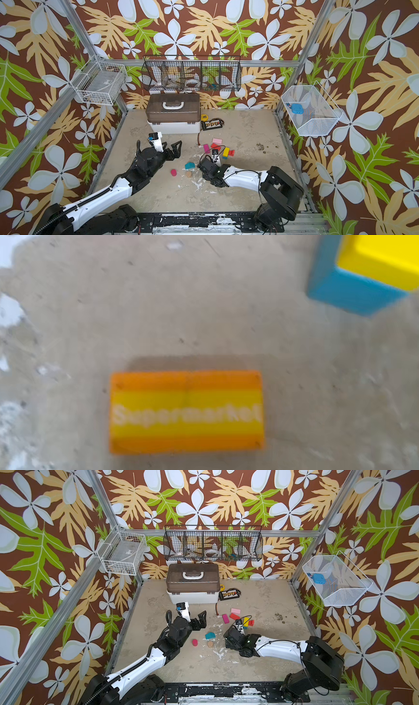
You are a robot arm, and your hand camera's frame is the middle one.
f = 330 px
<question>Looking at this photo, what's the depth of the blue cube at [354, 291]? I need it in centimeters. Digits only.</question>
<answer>12.6</answer>
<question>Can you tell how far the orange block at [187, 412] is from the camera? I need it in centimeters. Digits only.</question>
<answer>12.1</answer>
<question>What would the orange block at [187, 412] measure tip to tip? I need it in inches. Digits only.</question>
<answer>2.3</answer>
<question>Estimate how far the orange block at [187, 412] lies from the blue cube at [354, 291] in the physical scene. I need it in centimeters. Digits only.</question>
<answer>7.8</answer>
